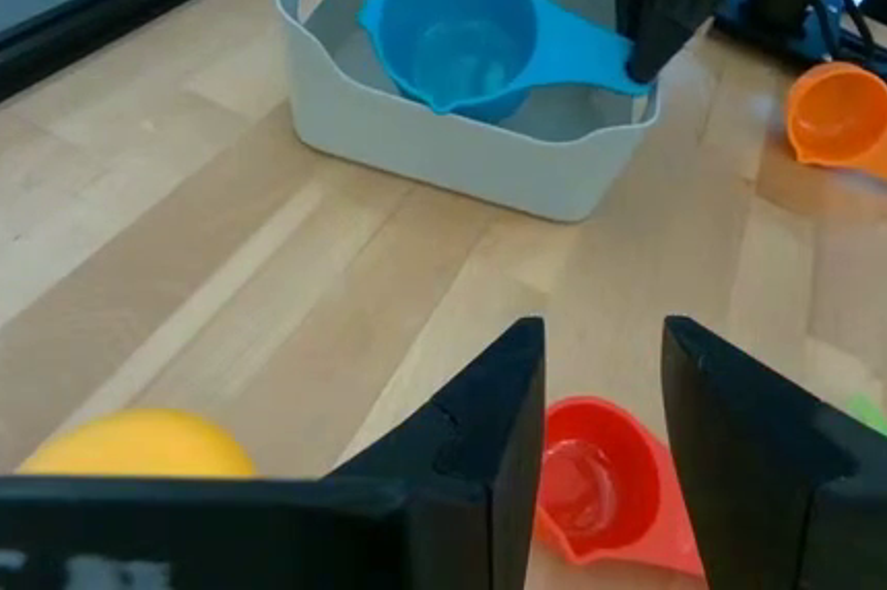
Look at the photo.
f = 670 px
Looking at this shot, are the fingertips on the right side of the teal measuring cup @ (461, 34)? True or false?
true
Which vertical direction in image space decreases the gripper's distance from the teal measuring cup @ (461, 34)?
up
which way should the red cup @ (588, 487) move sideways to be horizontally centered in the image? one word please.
left
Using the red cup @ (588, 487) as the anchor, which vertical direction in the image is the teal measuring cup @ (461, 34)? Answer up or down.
up
